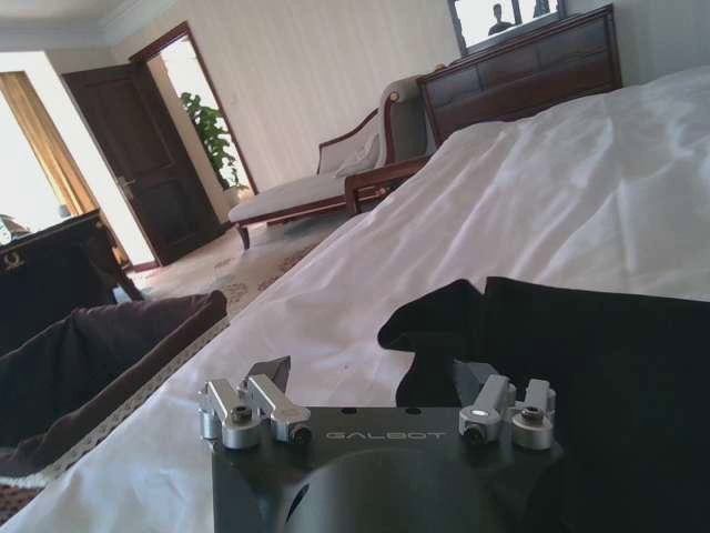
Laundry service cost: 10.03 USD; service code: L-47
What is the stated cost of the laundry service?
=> The stated cost of the laundry service is 10.03 USD.
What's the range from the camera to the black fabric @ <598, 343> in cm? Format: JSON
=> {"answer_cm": 31.0}
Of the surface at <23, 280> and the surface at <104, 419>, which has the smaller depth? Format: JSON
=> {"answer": "surface at <104, 419>"}
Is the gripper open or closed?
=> The gripper is open.
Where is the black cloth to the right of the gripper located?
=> The black cloth is lying on the bed.
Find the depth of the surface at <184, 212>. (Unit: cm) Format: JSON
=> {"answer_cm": 479.6}
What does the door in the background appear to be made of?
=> Dark wood
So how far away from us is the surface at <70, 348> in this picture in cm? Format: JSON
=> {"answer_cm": 82.7}
